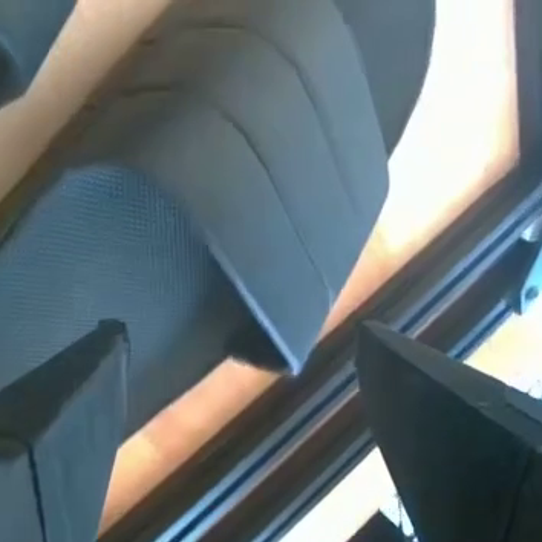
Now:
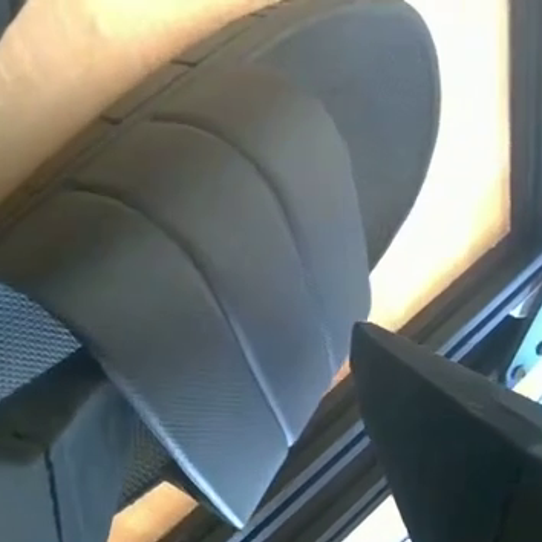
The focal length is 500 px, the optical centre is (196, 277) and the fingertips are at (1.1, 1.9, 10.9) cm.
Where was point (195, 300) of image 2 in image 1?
[254, 174]
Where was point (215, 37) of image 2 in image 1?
out of view
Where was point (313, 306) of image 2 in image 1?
[342, 186]
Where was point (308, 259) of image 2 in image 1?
[334, 145]
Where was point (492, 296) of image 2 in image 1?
[503, 217]
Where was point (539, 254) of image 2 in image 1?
out of view
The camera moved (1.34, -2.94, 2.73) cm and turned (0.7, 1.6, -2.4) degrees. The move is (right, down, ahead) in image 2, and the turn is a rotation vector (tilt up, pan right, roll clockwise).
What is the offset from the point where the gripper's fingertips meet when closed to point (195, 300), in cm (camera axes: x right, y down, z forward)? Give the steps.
In image 1: (254, 174)
Lens distortion: small
Corrected for the turn = (254, 174) rotated by (-0.7, -1.6, 2.4) degrees = (244, 183)
Parallax in y = 183 − 300 = -117 px
Pixels from centre = 183 − 277 = -94 px
Depth = (focal length × move down − pixels from centre × move ahead) ÷ parallax = (500 × (-2.94) − (-94) × 2.73) ÷ (-117) = (-1470 − (-256.62)) ÷ (-117) = -1213.38 ÷ (-117) = 10.4 cm
Right of the camera = (x − centre x) × depth ÷ focal length = (195 − 196) × 10.4 ÷ 500 = 0.0 cm
Down from the camera = (y − centre y) × depth ÷ focal length = (300 − 277) × 10.4 ÷ 500 = 0.5 cm
Offset = (right, down, depth) − fingertips = (0.0, 0.5, 10.4) − (1.1, 1.9, 10.9) = (-1.1, -1.4, -0.5) cm
Between the fingers? maybe
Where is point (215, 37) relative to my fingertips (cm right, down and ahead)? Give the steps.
In image 1: out of view, so can't triangulate
Depth ≈ 12.7 cm
Right of the camera = (x − centre x) × depth ÷ focal length = (215 − 196) × 12.7 ÷ 500 = 0.5 cm
Down from the camera = (y − centre y) × depth ÷ focal length = (37 − 277) × 12.7 ÷ 500 = -6.1 cm
Offset = (right, down, depth) − fingertips = (0.5, -6.1, 12.7) − (1.1, 1.9, 10.9) = (-0.6, -8.0, 1.8) cm
Between the fingers? no
